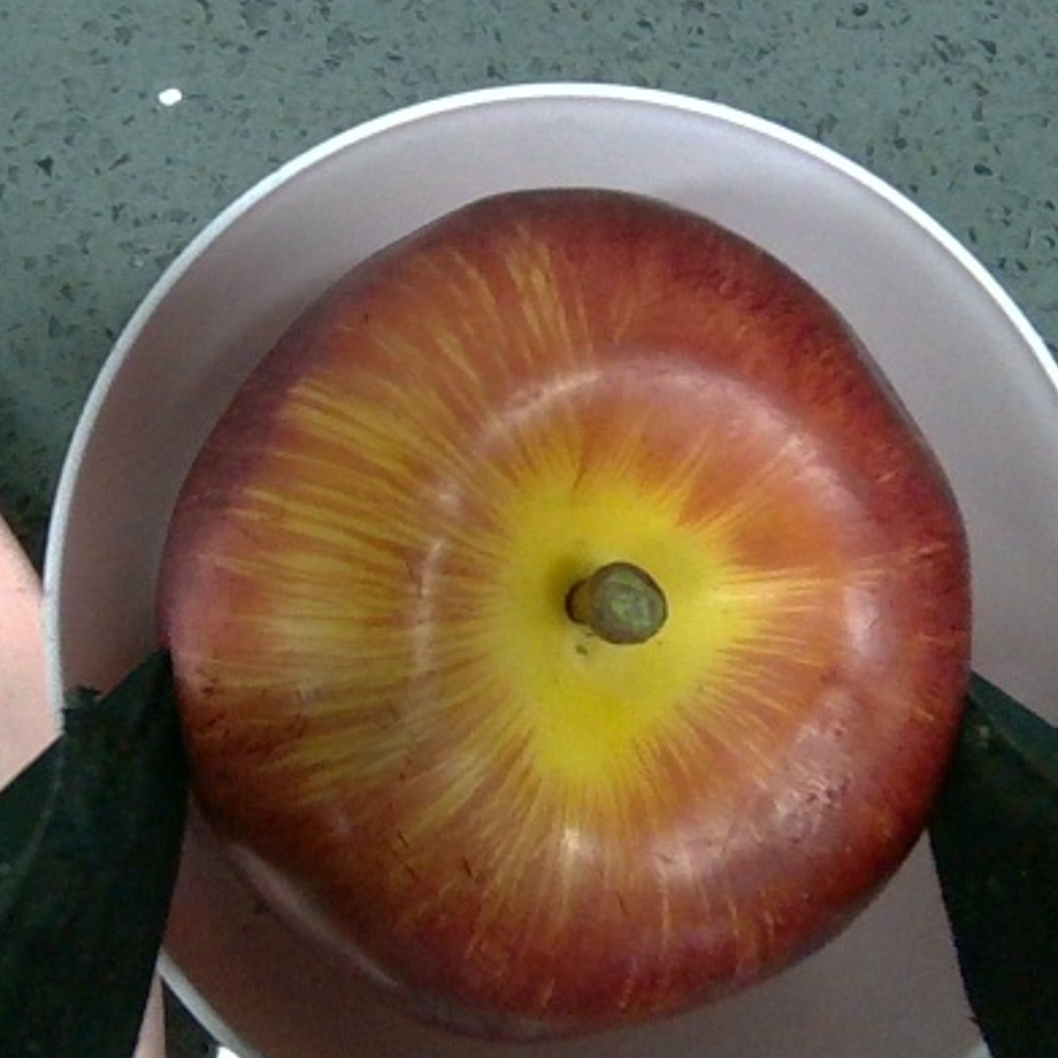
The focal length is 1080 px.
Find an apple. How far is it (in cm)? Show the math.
Location: (564, 575)
Edge pixels: (336, 287), (786, 963)
Apparent span = √((786 - 336)² + (963 - 287)²) = 812 px
Real span ≈ 6.7 cm
Distance from the camera = focal length × real span / apparent span = 1080 × 6.7 / 812 = 8.9 cm
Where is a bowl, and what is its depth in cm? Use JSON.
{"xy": [1032, 464], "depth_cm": 13.0}
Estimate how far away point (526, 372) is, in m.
0.087
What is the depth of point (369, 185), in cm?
12.3
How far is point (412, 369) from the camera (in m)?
0.088
